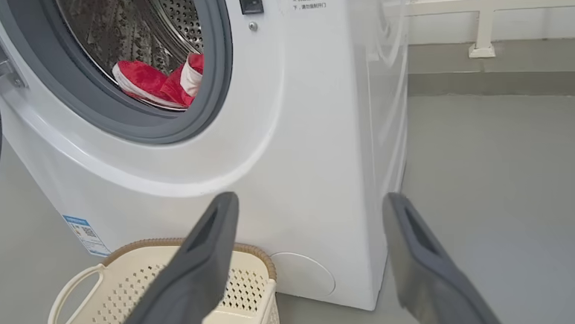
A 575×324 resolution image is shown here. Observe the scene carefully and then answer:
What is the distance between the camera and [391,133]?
52.5cm

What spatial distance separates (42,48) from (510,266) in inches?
28.42

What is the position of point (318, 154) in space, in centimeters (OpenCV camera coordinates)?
(3.1, -0.8, 36.6)

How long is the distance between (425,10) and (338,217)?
746mm

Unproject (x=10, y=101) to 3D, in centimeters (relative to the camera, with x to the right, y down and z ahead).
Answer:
(-39.1, -8.5, 51.0)

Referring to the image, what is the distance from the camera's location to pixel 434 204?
2.185 feet

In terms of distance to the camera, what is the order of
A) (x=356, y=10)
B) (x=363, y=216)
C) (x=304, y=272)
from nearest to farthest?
1. (x=356, y=10)
2. (x=363, y=216)
3. (x=304, y=272)

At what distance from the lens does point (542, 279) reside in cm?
51.0

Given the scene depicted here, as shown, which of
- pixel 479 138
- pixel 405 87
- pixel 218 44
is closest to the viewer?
pixel 218 44

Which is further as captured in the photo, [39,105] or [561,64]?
[561,64]

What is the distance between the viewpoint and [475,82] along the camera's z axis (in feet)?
2.971

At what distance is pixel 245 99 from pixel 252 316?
330 mm

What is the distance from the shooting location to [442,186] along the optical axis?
2.299 ft

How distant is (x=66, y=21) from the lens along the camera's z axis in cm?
49.1

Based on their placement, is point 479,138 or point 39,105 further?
point 479,138

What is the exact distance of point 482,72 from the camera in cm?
88.7

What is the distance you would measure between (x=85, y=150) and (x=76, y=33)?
167 mm

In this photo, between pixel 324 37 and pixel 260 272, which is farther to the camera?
pixel 260 272

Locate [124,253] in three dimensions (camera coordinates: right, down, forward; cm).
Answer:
(-24.2, 13.5, 55.2)

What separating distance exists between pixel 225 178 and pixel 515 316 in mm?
421

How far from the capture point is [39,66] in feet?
1.526

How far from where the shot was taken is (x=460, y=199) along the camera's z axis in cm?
66.8

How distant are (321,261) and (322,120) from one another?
212 mm
